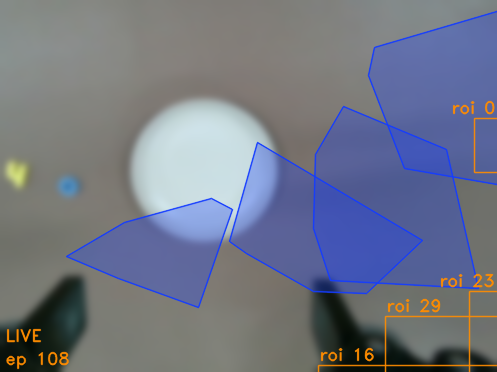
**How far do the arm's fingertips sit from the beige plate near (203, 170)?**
39.0 cm.

